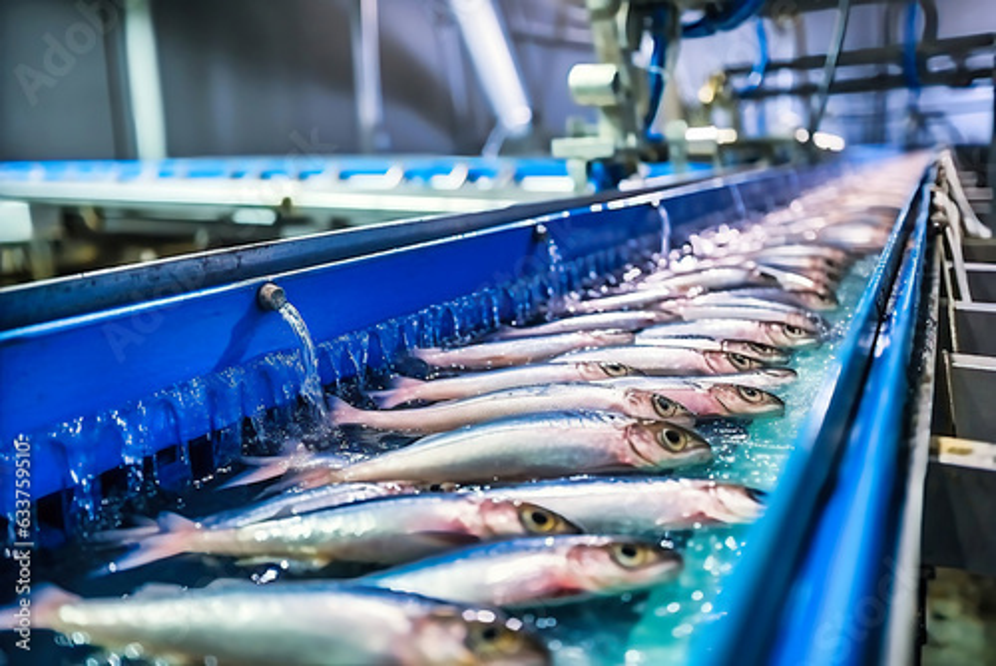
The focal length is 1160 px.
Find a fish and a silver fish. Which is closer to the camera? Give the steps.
Fish: at (512, 453), depth ≈ 59.7 cm
Silver fish: at (355, 531), depth ≈ 52.3 cm
Comparison: 52.3 < 59.7
Answer: silver fish
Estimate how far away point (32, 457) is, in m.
0.562
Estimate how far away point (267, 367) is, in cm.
68.9
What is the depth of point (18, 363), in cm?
54.7
